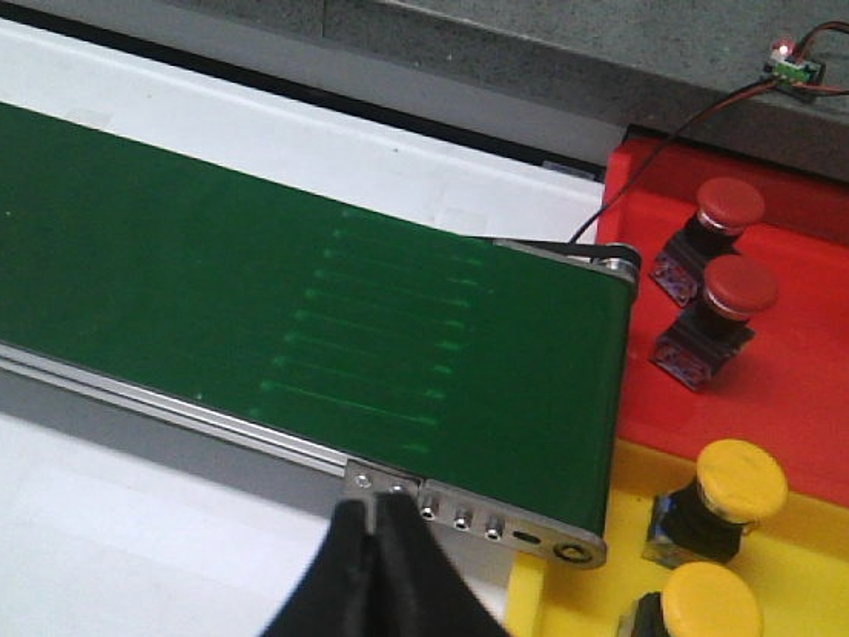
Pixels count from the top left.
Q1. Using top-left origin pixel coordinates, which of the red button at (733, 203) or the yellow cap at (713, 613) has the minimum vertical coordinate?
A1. the red button

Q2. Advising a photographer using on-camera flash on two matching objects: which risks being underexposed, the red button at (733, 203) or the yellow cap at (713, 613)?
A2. the red button

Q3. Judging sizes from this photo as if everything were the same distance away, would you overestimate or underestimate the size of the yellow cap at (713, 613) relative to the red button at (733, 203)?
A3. overestimate

